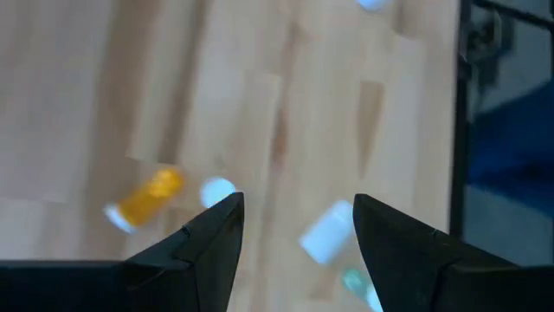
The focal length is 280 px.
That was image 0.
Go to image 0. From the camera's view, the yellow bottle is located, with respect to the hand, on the left.
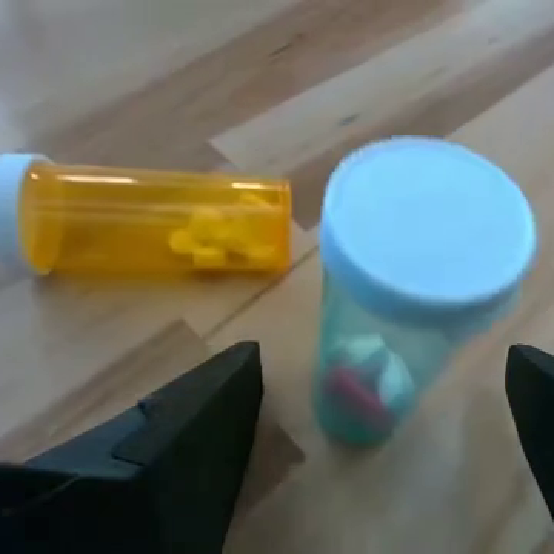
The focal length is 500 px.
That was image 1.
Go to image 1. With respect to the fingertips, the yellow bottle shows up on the left side of the frame.
